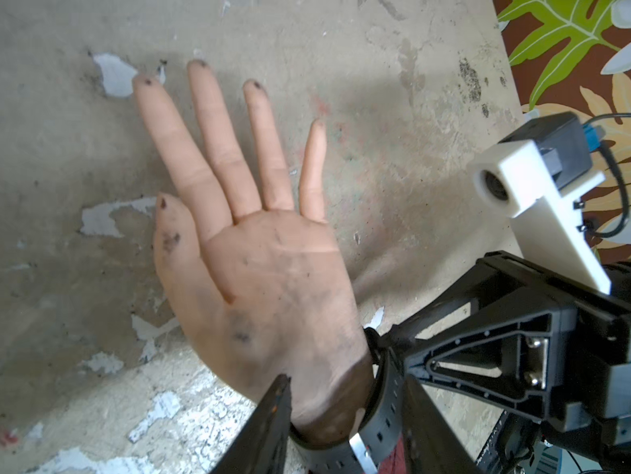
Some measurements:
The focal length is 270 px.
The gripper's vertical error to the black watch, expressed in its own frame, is two inches down.
